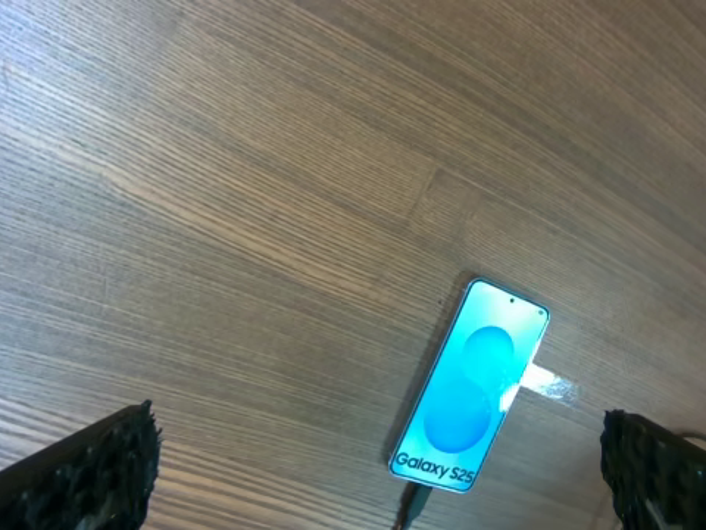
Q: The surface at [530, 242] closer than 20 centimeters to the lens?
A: no
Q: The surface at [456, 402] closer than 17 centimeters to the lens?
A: no
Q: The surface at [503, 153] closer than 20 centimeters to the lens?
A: no
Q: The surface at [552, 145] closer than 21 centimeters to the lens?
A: no
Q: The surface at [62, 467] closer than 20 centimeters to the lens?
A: yes
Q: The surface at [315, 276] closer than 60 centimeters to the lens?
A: yes
